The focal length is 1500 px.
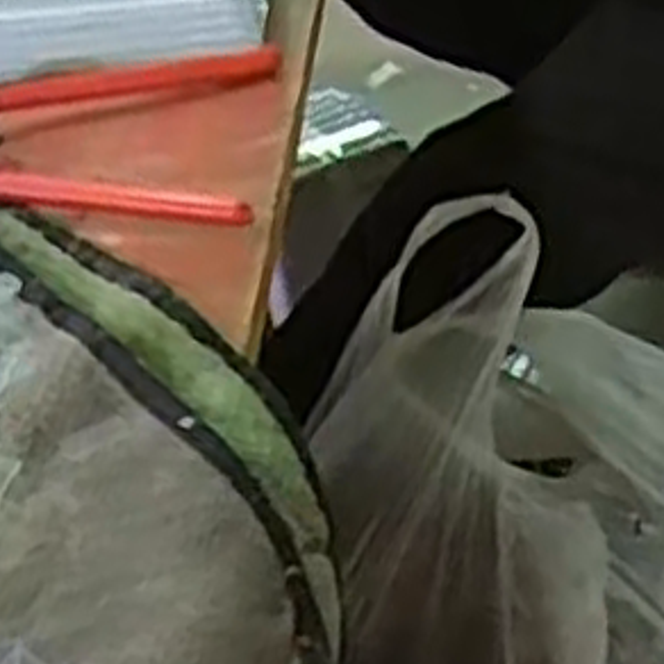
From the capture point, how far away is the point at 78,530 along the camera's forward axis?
0.363m

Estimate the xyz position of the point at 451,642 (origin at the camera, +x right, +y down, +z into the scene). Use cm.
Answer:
(6.1, 15.8, 75.5)

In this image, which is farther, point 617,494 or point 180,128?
point 617,494

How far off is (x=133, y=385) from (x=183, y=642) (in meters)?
0.088

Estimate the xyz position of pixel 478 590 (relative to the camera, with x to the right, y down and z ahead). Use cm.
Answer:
(7.5, 13.2, 76.0)

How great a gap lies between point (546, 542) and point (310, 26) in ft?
0.921

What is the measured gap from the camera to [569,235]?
0.918 metres

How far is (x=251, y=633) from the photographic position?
345 mm

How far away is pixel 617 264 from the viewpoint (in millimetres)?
936

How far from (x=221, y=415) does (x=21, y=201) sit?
0.129 meters

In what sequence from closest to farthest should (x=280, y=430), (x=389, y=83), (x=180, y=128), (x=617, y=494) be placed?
(x=280, y=430)
(x=180, y=128)
(x=617, y=494)
(x=389, y=83)

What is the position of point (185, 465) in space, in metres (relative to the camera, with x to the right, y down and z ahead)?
(-0.036, 0.033, 0.376)

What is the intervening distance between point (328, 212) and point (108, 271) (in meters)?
0.769

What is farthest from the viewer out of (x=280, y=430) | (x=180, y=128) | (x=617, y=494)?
(x=617, y=494)

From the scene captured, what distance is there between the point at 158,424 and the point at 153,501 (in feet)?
0.086

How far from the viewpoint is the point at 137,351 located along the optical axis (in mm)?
410

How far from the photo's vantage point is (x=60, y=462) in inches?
15.04

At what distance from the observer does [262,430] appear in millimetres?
396

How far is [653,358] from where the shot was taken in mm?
796

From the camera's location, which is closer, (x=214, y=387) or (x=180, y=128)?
(x=214, y=387)

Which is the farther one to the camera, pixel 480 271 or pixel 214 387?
pixel 480 271

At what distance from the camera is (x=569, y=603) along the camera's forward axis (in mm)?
706

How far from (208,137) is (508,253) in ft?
0.972
